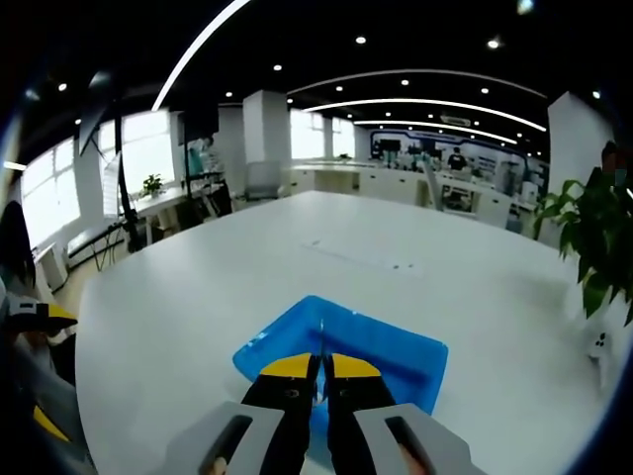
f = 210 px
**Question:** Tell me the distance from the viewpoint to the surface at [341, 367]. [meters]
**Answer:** 0.086 m

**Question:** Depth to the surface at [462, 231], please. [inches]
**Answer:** 22.9 in

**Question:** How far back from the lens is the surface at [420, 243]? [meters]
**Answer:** 0.494 m

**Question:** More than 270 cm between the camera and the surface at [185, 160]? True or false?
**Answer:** false

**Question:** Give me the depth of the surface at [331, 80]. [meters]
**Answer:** 2.926 m

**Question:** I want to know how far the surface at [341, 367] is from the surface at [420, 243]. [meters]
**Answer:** 0.484 m

